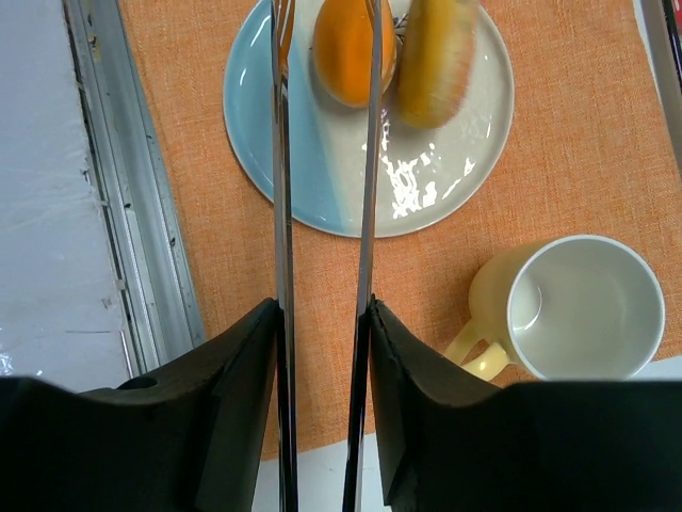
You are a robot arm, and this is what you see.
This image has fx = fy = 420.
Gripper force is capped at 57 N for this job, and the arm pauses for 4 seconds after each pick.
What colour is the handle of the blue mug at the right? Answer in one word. Yellow
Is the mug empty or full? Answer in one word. Empty
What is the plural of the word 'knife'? The plural of 'knife' is 'knives'.
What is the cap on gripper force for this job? The gripper force is capped at 57 N.
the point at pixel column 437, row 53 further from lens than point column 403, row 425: Yes
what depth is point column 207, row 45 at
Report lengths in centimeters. 30.8
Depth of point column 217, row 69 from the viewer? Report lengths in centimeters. 30.8
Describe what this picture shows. A gripper with two long, thin metal fingers reaches over a blue and off-white plate holding an orange item and a yellowish item, with a pale yellow mug nearby on an orange cloth.
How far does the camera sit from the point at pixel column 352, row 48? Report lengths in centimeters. 25.7
